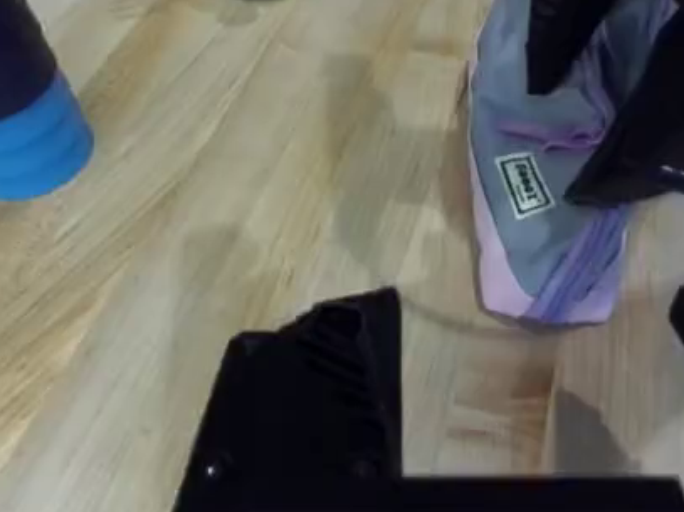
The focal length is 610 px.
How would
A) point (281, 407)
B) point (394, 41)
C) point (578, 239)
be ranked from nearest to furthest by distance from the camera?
1. point (281, 407)
2. point (578, 239)
3. point (394, 41)

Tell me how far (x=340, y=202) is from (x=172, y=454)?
16.0cm

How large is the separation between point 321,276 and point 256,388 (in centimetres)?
20.2

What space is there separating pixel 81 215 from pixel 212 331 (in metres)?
0.105

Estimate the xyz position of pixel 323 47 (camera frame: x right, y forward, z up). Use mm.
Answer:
(-12, 427, 144)

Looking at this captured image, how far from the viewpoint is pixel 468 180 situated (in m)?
0.366

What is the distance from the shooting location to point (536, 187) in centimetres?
29.8

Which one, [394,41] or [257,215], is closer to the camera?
[257,215]

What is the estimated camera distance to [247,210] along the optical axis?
35.4 centimetres

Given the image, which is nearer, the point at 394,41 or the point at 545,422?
the point at 545,422

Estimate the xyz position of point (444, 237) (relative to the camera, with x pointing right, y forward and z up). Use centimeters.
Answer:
(5.9, 34.5, 1.1)

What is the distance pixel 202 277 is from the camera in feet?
1.086

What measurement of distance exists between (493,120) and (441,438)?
17.0cm

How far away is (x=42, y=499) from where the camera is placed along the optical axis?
0.274 metres

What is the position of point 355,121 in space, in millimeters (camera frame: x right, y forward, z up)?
(9, 391, 85)

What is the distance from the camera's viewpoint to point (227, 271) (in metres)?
0.334

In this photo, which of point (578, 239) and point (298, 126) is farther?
point (298, 126)

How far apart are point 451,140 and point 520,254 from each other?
11.6cm

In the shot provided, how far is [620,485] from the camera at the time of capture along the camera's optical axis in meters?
0.087

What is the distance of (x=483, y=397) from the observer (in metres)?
0.295

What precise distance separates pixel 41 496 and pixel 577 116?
30.0 centimetres

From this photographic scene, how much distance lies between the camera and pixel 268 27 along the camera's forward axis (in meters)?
0.436

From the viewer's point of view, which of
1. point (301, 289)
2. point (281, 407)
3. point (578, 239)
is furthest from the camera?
point (301, 289)
